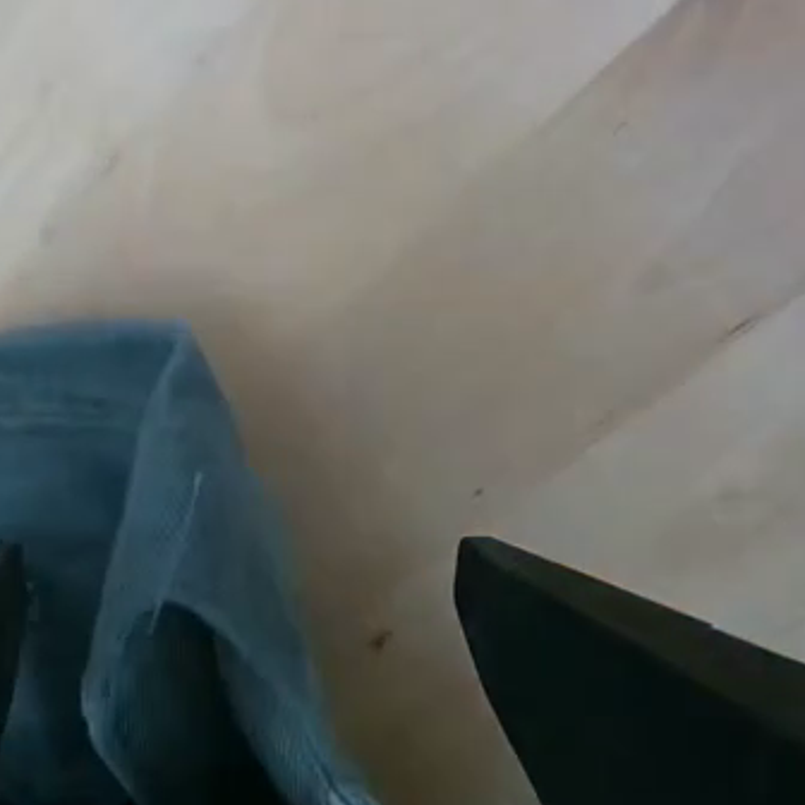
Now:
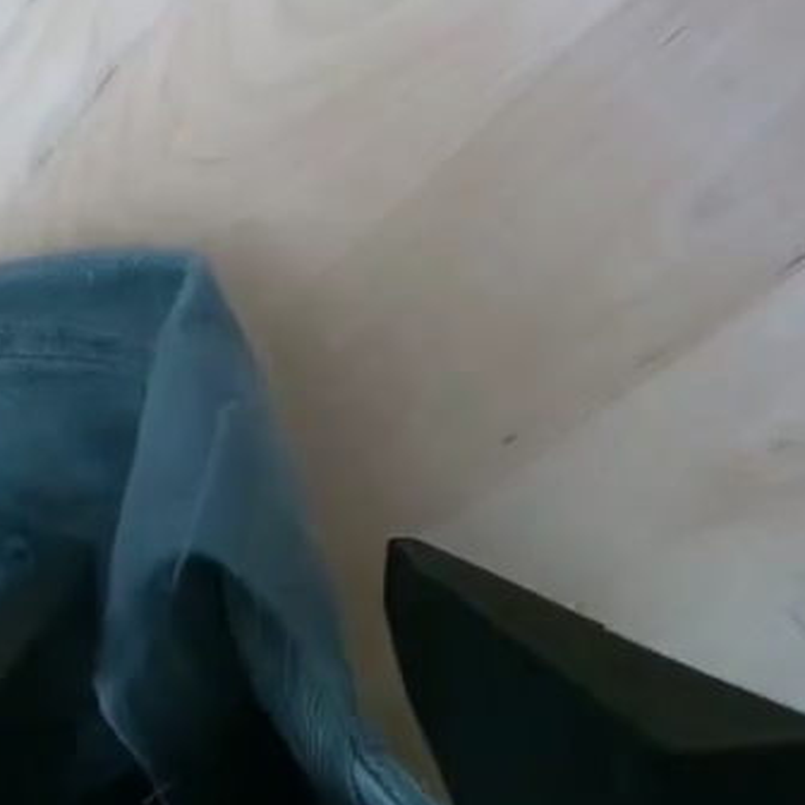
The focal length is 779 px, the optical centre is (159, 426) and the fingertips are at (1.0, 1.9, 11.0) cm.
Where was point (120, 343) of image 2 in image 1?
[117, 403]
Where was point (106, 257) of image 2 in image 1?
[105, 326]
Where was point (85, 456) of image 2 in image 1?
[85, 504]
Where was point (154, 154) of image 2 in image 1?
[152, 230]
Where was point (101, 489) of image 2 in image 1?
[99, 536]
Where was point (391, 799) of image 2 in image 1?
out of view
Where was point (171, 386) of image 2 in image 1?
[165, 444]
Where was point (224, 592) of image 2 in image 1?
[212, 636]
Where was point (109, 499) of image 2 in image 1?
[103, 545]
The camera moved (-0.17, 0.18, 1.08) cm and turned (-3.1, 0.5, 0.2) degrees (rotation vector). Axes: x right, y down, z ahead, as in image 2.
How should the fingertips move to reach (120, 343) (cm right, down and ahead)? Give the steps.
Same point in image 1: (117, 403)
Lens distortion: small
Corrected for the turn = (117, 403) rotated by (3.1, -0.5, -0.2) degrees = (110, 361)
Parallax in y = 361 − 343 = 18 px
Pixels from centre = 361 − 426 = -65 px
Depth = (focal length × move down − pixels from centre × move ahead) ÷ parallax = (779 × 0.18 − (-65) × 1.08) ÷ 18 = (140.22 − (-70.2)) ÷ 18 = 210.42 ÷ 18 = 11.7 cm
Right of the camera = (x − centre x) × depth ÷ focal length = (120 − 159) × 11.7 ÷ 779 = -0.6 cm
Down from the camera = (y − centre y) × depth ÷ focal length = (343 − 426) × 11.7 ÷ 779 = -1.2 cm
From the fingertips = (right, down, depth) − fingertips = (-0.6, -1.2, 11.7) − (1.0, 1.9, 11.0) = (-1.6, -3.1, 0.7) cm
Between the fingers? no
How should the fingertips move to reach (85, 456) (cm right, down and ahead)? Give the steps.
Same point in image 1: (85, 504)
Lens distortion: small
Corrected for the turn = (85, 504) rotated by (3.1, -0.5, -0.2) degrees = (79, 462)
Parallax in x = 79 − 85 = -6 px, too small to triangulate
Depth by eye ≈ 12.6 cm
Right of the camera = (x − centre x) × depth ÷ focal length = (85 − 159) × 12.6 ÷ 779 = -1.2 cm
Down from the camera = (y − centre y) × depth ÷ focal length = (456 − 426) × 12.6 ÷ 779 = 0.5 cm
From the fingertips = (right, down, depth) − fingertips = (-1.2, 0.5, 12.6) − (1.0, 1.9, 11.0) = (-2.2, -1.4, 1.6) cm
Between the fingers? no
